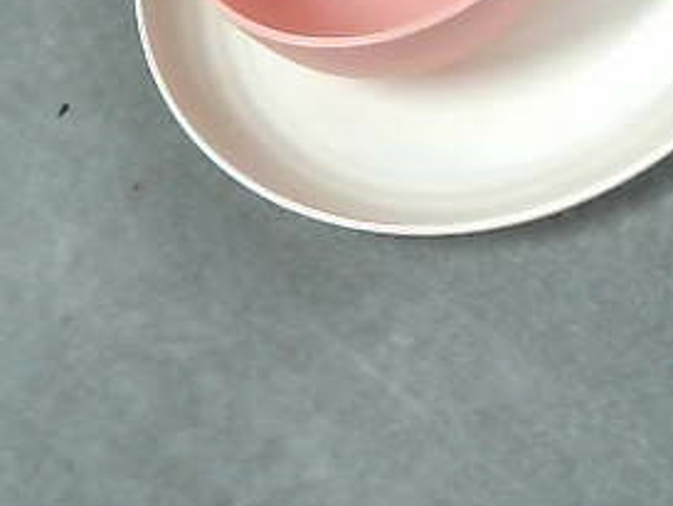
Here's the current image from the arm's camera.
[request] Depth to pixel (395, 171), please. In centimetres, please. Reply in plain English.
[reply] The distance between the lens and pixel (395, 171) is 34 centimeters.
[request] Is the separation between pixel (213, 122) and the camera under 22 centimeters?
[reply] no
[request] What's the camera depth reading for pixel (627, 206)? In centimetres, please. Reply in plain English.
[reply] The z-distance from the camera to pixel (627, 206) is 32 centimeters.
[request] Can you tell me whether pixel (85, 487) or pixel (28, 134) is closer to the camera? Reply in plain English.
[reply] Comparing pixel (85, 487) with pixel (28, 134), the nearer to the camera is pixel (85, 487).
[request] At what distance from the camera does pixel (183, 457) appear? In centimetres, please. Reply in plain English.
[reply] The camera is separated from pixel (183, 457) by 33 centimeters.
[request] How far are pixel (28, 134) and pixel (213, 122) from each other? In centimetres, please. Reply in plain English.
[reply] Pixel (213, 122) lies at a distance from pixel (28, 134) of about 8 centimeters.
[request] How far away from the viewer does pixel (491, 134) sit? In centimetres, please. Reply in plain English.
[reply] Seen from the camera, pixel (491, 134) lies at a depth of 33 centimeters.
